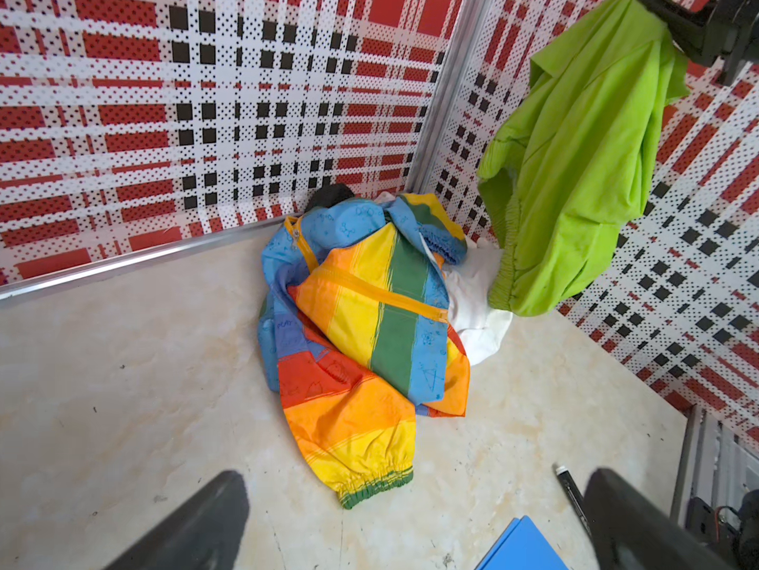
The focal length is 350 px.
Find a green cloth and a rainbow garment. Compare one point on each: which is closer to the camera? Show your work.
Green cloth: pixel (567, 161), depth ≈ 33.8 cm
Rainbow garment: pixel (364, 359), depth ≈ 43.1 cm
Compare the depths: 33.8 < 43.1
Answer: green cloth
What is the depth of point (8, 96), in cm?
33.9
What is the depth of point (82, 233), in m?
0.47
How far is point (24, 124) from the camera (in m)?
0.36
